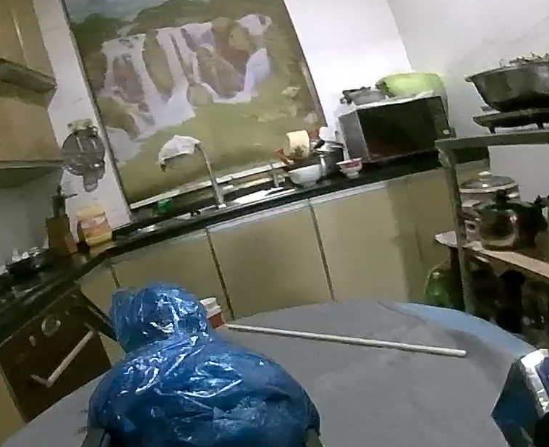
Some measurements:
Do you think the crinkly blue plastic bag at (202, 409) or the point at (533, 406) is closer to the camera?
crinkly blue plastic bag at (202, 409)

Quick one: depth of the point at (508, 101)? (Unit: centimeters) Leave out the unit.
106.0

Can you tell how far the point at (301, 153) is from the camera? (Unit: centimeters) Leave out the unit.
209.8

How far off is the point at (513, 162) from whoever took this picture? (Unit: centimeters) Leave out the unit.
162.4

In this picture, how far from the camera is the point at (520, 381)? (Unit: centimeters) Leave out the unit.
15.9

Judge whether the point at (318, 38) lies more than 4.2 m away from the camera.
No

